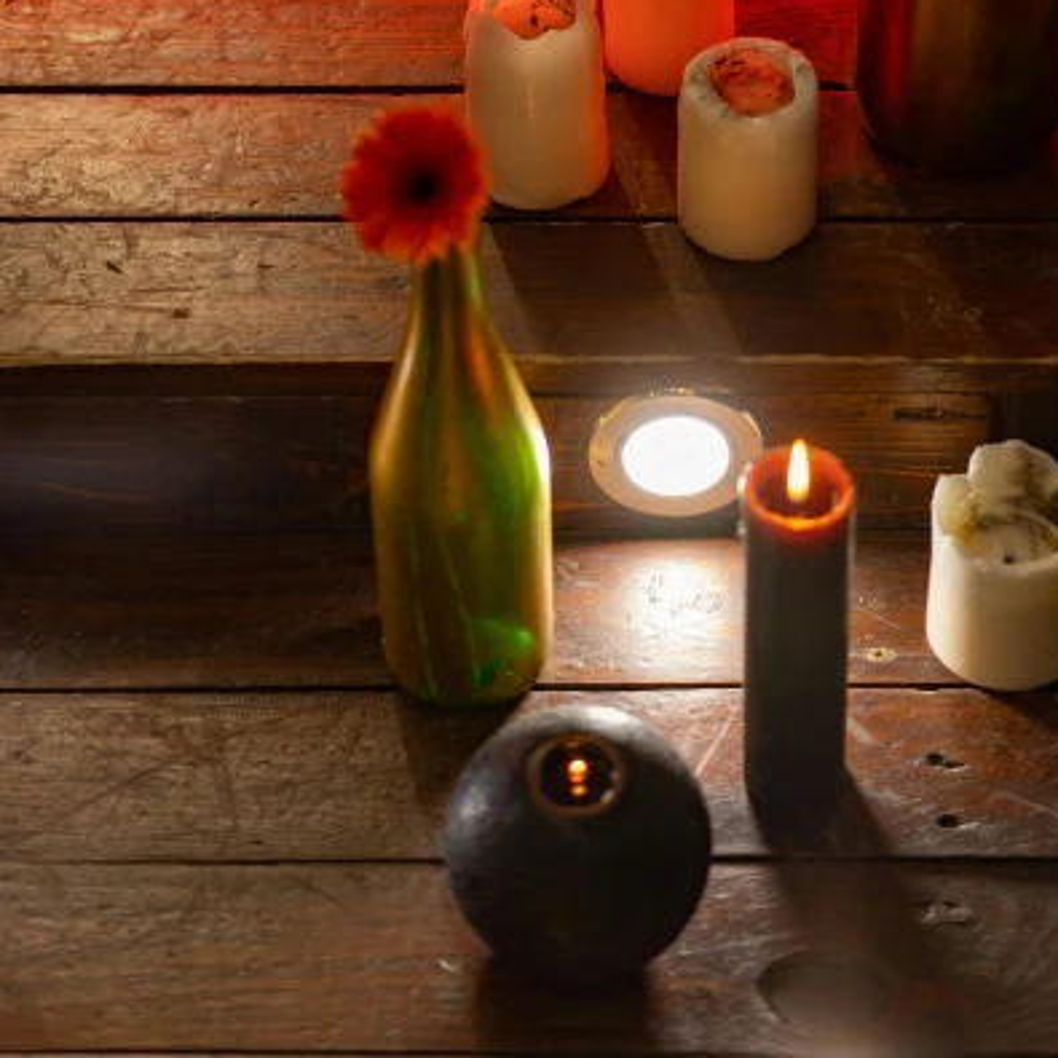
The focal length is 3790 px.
What's the range from the camera to the surface at x=614, y=437?
(A) 3 ft (B) 2 ft (C) 6 ft (D) 13 ft
(C) 6 ft

Let me know the depth of the black candle at x=796, y=628.
(A) 6 ft (B) 3 ft (C) 1 ft (D) 2 ft
(A) 6 ft

What's the depth to the green glass bottle at x=462, y=499?
(A) 6 ft (B) 3 ft
(A) 6 ft

Give me the depth of the surface at x=242, y=362.
(A) 6 ft (B) 11 ft (C) 2 ft (D) 4 ft
(A) 6 ft

Depth of the surface at x=753, y=97 from the viewer?
(A) 12 ft (B) 6 ft
(B) 6 ft

Camera-to-surface at x=606, y=322 range?
(A) 3 ft (B) 12 ft (C) 6 ft
(C) 6 ft

